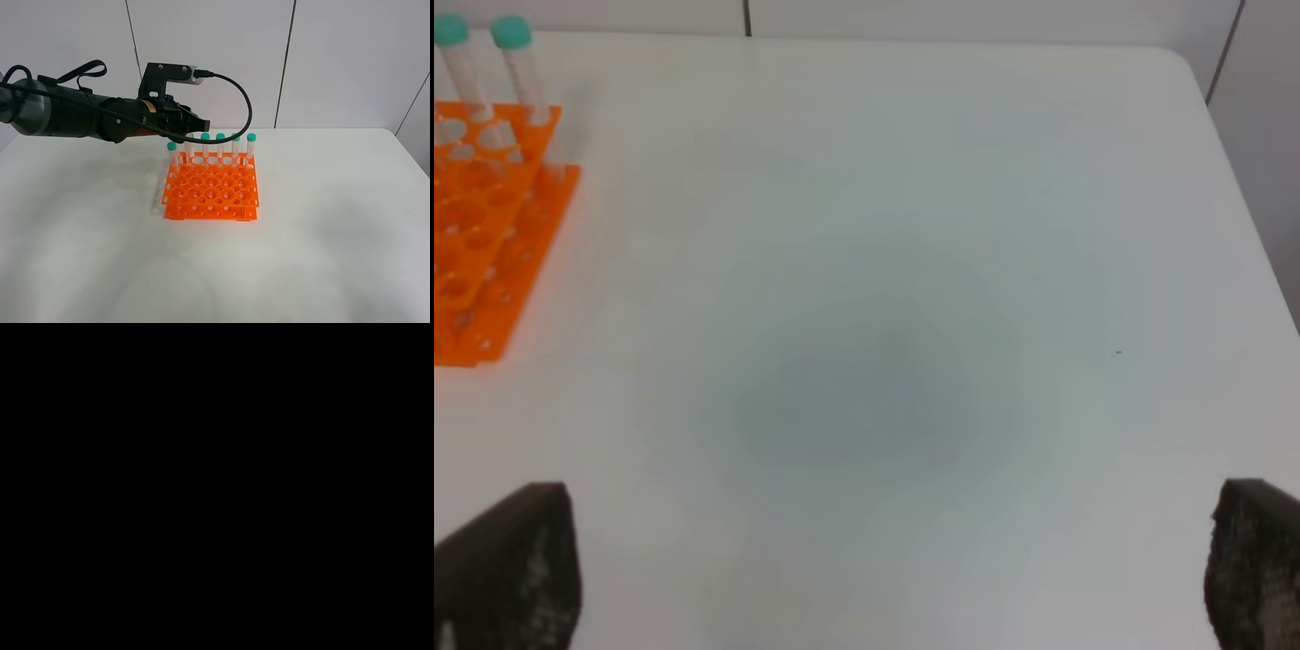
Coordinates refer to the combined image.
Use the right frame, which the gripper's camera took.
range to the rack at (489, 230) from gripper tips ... 39.1 cm.
